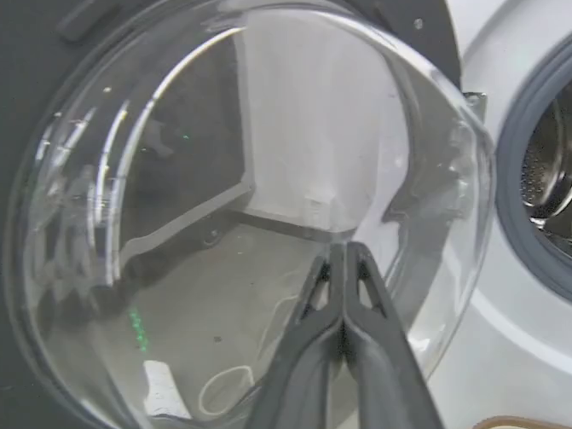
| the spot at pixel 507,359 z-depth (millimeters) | 476 |
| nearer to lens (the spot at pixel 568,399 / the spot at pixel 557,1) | spot at pixel 557,1 |
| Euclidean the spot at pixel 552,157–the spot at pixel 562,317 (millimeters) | 370 |
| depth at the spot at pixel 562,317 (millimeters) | 438 |
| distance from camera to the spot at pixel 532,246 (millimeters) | 431 |
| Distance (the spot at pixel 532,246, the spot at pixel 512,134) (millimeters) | 131 |
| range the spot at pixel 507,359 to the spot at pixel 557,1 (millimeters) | 400 |
